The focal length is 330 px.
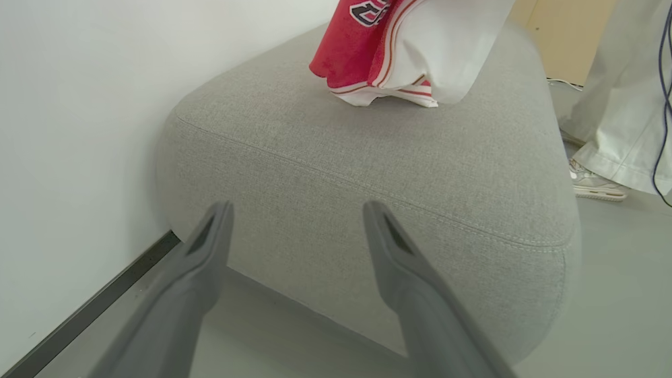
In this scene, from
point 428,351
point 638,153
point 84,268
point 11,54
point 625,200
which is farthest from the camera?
point 625,200

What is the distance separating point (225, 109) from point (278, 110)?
6.9 cm

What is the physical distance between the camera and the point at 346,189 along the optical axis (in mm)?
358

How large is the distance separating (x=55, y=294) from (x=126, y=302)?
0.122 m

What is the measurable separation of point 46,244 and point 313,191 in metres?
0.359

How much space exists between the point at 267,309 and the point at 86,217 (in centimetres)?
32.4

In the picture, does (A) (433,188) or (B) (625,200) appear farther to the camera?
(B) (625,200)

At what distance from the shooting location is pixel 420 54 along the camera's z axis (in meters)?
0.308

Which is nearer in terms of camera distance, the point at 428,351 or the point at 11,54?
the point at 428,351

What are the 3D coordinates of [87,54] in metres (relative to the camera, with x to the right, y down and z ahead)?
(-0.290, -0.157, 0.345)

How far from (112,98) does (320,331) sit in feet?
1.568

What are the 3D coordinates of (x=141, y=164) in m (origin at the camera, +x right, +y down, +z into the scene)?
(-0.307, -0.038, 0.490)

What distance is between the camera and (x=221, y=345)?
52.5cm

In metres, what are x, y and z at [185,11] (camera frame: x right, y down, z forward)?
(-0.220, -0.260, 0.445)

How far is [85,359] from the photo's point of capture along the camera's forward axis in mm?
470

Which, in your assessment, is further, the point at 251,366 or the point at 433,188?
the point at 251,366

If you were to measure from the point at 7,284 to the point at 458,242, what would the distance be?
20.71 inches

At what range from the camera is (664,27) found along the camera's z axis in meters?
0.693

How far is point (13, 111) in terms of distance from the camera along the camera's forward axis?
30.0cm

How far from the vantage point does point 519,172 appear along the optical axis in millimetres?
371

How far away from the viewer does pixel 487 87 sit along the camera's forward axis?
1.650ft

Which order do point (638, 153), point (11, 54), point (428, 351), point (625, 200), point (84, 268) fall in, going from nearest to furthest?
point (428, 351), point (11, 54), point (84, 268), point (638, 153), point (625, 200)

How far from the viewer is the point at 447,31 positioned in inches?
11.71
